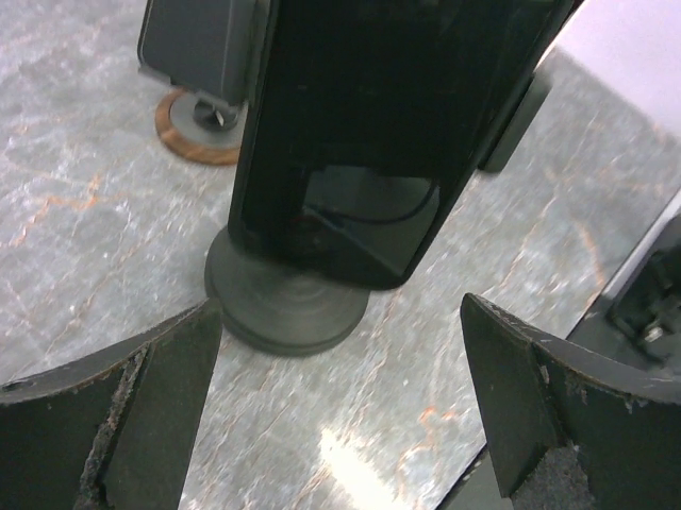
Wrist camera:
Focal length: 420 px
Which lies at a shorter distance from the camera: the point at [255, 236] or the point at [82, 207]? The point at [255, 236]
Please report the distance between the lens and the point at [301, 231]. ~153 millimetres
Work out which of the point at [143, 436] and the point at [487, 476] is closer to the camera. The point at [143, 436]
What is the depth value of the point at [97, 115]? ~326 millimetres
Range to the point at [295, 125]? ~131 millimetres
